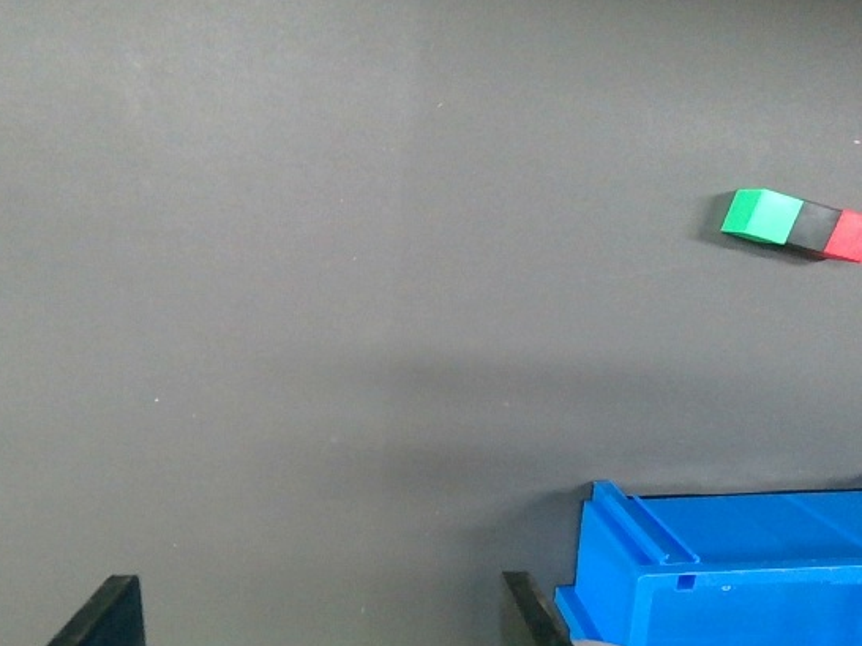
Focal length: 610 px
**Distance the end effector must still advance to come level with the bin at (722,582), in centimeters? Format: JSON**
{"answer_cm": 26.8}

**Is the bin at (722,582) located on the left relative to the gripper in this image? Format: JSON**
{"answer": false}

